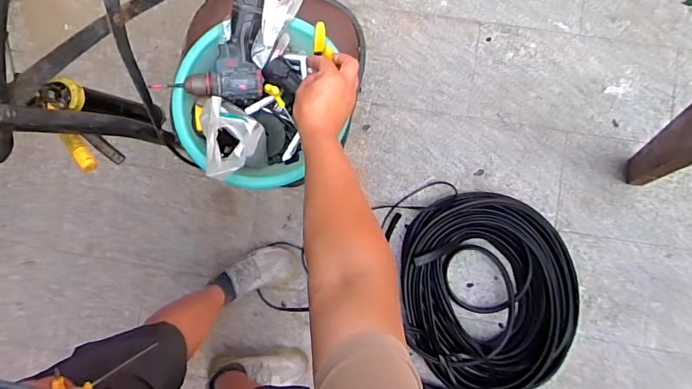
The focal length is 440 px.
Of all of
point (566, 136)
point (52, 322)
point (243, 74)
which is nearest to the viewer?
point (243, 74)

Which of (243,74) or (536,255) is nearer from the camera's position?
(243,74)

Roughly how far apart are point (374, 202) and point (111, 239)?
84.2cm

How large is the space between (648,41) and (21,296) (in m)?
2.335

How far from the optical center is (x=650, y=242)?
1577 mm

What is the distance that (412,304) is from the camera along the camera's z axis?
1.398 meters

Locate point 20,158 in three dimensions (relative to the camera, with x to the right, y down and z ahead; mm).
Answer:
(-1038, -113, 1322)

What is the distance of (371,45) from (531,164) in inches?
25.48

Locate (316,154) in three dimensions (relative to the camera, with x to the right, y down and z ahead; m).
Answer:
(-0.043, -0.058, 0.625)

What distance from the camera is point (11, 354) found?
52.15 inches

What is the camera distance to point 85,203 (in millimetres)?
1350

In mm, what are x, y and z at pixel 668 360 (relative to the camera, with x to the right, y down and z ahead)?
(1019, 522, 1549)

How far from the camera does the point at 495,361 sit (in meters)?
1.416

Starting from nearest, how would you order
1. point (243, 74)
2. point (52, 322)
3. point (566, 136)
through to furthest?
1. point (243, 74)
2. point (52, 322)
3. point (566, 136)

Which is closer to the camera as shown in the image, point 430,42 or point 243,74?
point 243,74

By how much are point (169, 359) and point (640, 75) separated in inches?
70.28

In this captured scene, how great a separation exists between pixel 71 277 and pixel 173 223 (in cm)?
37.1

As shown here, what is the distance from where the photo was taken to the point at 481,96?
4.803 ft

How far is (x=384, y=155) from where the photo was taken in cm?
141.7

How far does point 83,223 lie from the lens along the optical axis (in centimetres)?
135.7

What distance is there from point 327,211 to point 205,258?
3.025 feet

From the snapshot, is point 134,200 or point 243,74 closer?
point 243,74

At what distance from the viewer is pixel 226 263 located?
4.514 ft
